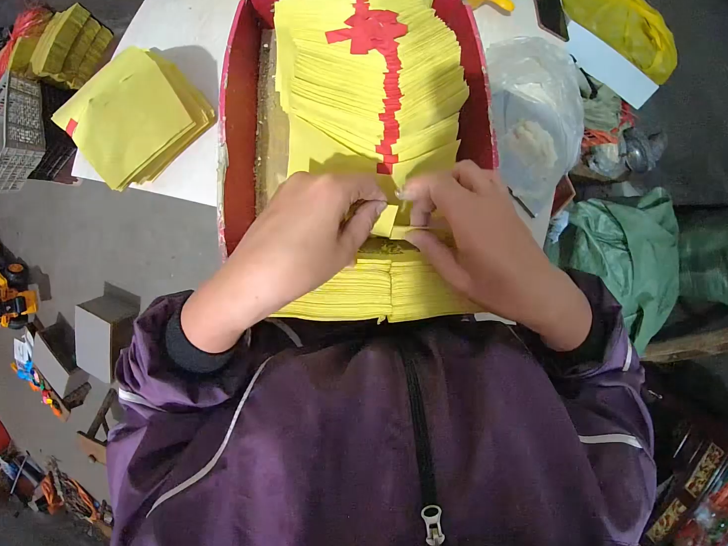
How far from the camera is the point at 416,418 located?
0.608 ft

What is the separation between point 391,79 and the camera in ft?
0.79

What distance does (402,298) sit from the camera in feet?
0.89

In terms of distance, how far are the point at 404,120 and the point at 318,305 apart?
185 mm

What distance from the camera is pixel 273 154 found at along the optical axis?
36.1cm

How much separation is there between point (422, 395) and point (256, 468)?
124 mm

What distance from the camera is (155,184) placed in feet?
1.14

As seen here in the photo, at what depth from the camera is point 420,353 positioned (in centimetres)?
25.2

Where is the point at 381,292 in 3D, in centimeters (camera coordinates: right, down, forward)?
(1.6, 1.7, 26.9)

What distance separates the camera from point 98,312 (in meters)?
0.74

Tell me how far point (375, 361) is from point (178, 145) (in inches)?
14.01

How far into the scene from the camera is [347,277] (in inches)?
10.34

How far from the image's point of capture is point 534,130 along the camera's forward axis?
14.31 inches

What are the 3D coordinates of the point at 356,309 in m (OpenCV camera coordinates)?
(-0.007, 0.032, 0.270)

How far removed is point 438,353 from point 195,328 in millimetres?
194

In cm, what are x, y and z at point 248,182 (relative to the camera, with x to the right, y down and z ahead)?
(-13.7, -10.9, 33.7)
